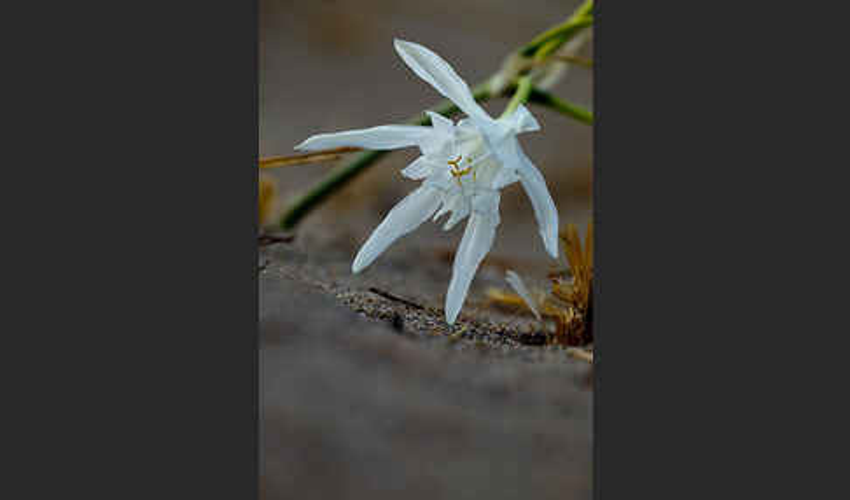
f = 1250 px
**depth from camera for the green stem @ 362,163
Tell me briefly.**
Roughly 0.586 m.

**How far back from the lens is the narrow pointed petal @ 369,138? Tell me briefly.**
I'd estimate 0.450 m.

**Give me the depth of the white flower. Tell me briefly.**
The depth is 0.443 m.

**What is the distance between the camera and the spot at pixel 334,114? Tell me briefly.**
Roughly 0.581 m.

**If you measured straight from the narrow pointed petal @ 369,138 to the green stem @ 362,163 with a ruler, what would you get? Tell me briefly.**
About 0.136 m, straight-line.

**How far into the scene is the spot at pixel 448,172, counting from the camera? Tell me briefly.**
The spot at pixel 448,172 sits about 0.445 m away.

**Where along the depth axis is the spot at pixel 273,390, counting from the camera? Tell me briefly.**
Looks like 0.430 m.

